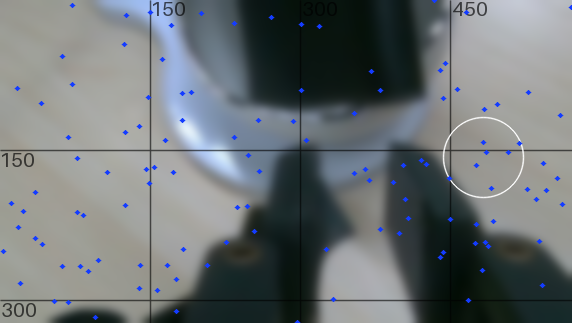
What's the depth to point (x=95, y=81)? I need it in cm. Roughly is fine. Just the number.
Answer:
30
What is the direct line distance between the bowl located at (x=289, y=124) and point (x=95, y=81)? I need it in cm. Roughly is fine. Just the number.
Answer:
16
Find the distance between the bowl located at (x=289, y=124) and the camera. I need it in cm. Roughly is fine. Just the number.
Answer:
21
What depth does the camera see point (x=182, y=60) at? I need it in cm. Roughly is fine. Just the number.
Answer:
28
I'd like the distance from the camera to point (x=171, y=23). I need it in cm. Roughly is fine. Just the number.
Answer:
30
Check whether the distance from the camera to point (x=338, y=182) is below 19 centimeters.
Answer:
No
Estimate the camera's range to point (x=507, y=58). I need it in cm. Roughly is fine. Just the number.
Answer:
28
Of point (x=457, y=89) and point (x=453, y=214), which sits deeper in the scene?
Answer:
point (x=457, y=89)
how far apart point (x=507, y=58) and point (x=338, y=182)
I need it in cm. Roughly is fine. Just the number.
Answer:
14
